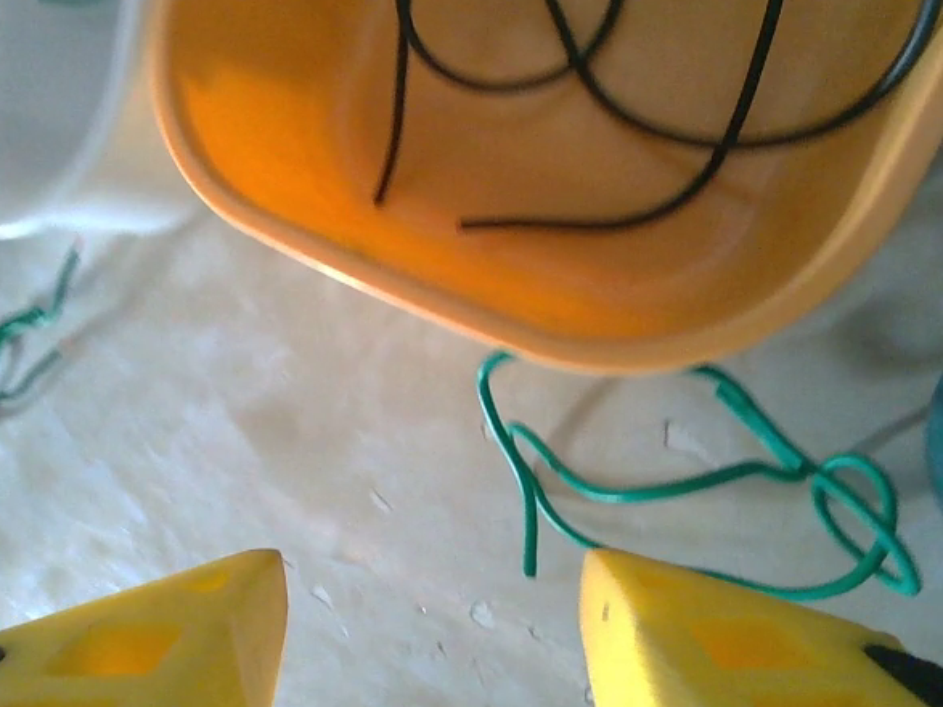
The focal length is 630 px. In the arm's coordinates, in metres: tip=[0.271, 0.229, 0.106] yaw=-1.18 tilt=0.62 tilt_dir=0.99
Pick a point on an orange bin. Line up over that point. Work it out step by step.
Orange bin: pixel (277, 45)
Going straight down, the gripper lands at: (553, 481)
Error right in the picture ≈ -0.069 m
Error up in the picture ≈ 0.124 m
Picture right, in the arm's axes = (cos(yaw), sin(yaw)) = (cos(-1.18), sin(-1.18)) = (0.381, -0.925)
Picture up, in the arm's axes = (-sin(yaw), cos(yaw)) = (0.925, 0.381)
Move = error right * picture right + error up * picture up = -0.069 * (0.381, -0.925) + 0.124 * (0.925, 0.381) = (0.088, 0.111) m
Goal = tip + move = (0.271, 0.229) + (0.088, 0.111) = (0.359, 0.340) m
Distance to move = sqrt(0.088^2 + 0.111^2) = 0.142 m
Lined up before the move (within 0.02 m)? 0.142 >= 0.02, so no
